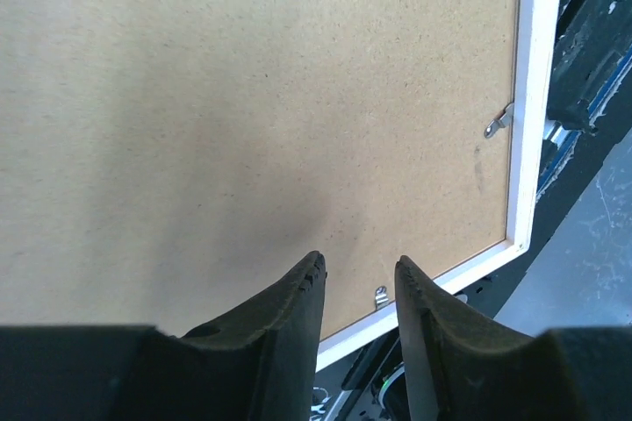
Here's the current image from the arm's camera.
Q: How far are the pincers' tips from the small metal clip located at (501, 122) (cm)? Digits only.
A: 11.0
